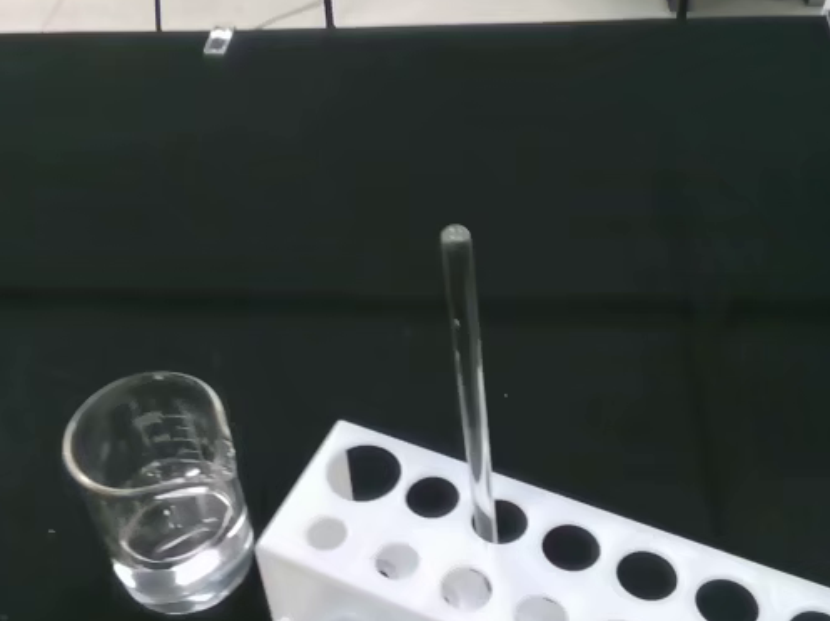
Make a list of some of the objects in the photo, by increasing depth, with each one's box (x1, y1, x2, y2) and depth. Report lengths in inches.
glass stirring rod: [441, 225, 498, 543], 10.7 in
clear glass beaker: [63, 372, 254, 614], 18.9 in

